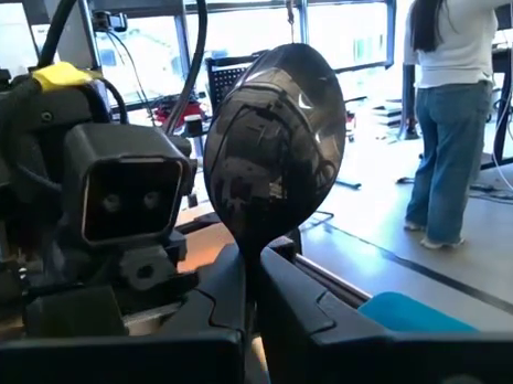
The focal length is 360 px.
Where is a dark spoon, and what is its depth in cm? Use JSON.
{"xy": [277, 131], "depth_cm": 9.0}
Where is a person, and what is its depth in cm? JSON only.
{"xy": [447, 121], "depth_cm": 174.5}
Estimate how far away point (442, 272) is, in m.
1.848
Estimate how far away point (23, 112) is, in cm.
18.9
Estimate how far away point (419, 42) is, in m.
1.666
